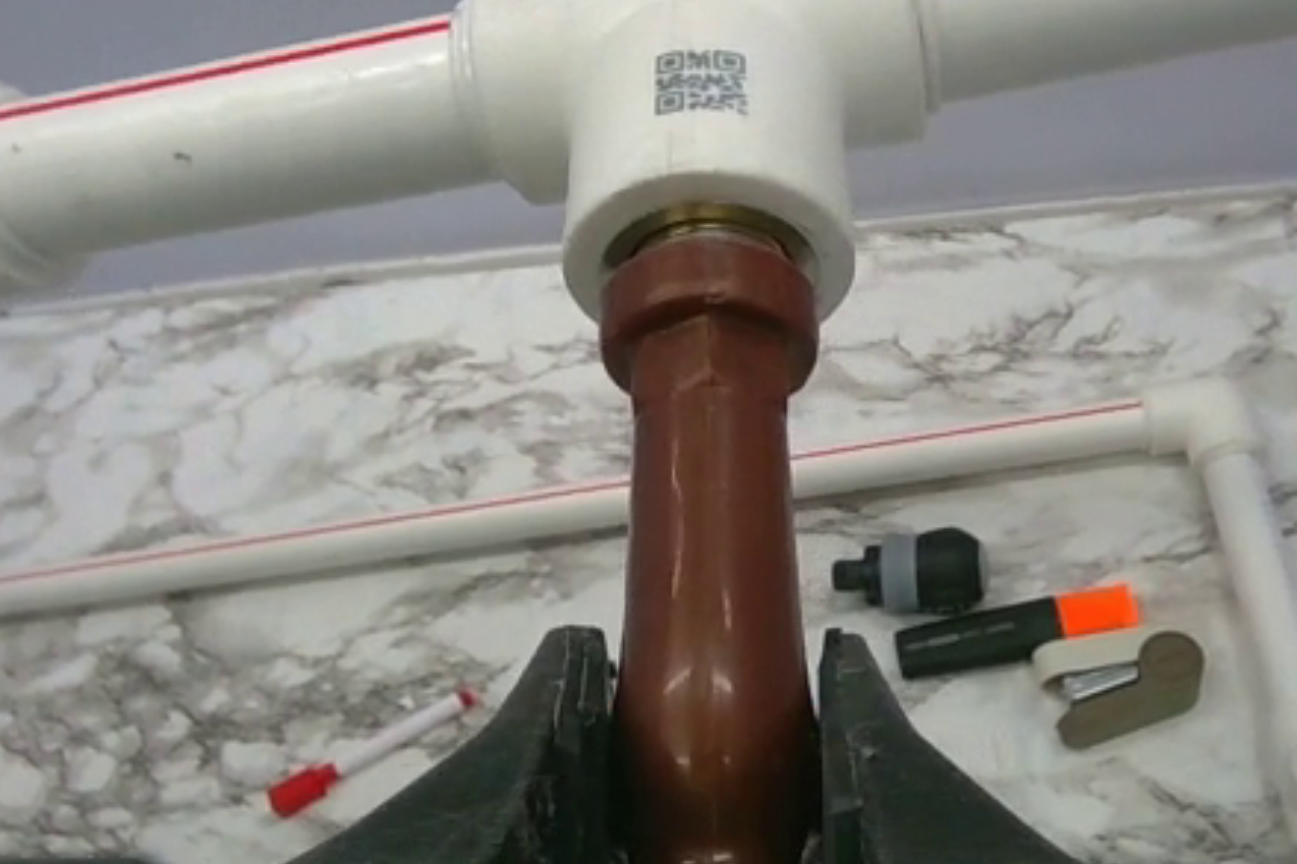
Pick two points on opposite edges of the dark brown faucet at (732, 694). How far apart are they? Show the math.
Actual size ≈ 2.0 cm
Endpoints: (617, 694), (809, 694)
Size in pixels = 809 - 617 = 192 px
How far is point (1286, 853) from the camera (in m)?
0.434
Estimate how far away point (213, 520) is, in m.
0.670
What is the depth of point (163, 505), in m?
0.687
